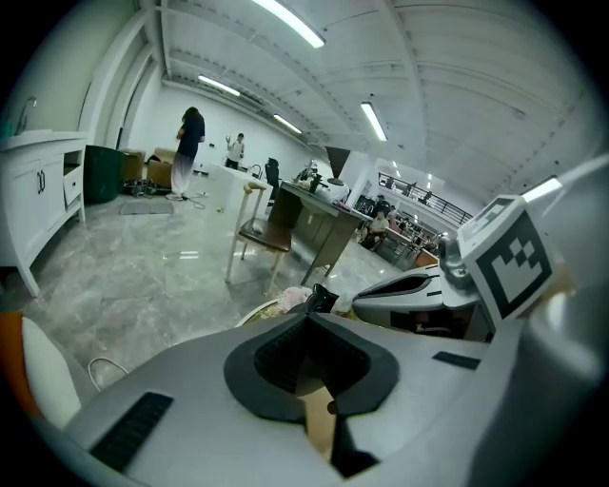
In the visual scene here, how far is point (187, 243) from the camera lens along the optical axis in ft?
3.480

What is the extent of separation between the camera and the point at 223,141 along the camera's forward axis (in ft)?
11.904

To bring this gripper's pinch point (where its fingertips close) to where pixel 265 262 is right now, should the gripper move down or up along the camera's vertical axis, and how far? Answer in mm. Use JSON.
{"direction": "down", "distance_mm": 152}

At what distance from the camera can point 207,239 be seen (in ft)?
4.124

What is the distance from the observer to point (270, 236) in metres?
0.913

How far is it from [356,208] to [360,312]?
429.2cm

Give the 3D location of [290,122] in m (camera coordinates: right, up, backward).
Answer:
(-0.450, 3.771, -3.731)

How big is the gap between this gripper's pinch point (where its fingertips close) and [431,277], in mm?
129

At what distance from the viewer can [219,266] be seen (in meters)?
1.027

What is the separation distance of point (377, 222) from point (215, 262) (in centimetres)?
393.6

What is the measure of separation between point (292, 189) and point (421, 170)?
3959 millimetres

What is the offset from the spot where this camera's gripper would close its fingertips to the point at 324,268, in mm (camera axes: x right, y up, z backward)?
(225, -278, -1620)

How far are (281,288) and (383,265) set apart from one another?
8.914ft

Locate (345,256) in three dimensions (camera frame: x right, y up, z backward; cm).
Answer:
(71.7, -25.6, -245.4)

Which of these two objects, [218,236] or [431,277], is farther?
[218,236]

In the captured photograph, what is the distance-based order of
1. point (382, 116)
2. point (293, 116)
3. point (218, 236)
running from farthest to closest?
1. point (293, 116)
2. point (382, 116)
3. point (218, 236)

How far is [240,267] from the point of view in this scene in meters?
1.128

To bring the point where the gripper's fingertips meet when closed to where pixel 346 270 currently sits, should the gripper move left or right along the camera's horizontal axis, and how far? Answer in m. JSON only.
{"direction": "right", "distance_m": 0.581}

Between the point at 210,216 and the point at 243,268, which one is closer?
the point at 243,268

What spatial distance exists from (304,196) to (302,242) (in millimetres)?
594

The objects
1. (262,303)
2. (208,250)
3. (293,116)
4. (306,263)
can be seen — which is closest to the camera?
(262,303)

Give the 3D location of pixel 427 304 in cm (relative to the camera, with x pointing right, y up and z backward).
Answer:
(10.8, -5.6, -9.7)

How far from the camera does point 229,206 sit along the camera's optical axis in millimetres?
2179

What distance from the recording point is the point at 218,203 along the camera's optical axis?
2217 mm

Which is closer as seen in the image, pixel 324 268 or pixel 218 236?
pixel 218 236

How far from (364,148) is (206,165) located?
16.375ft

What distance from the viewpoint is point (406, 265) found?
10.795 ft
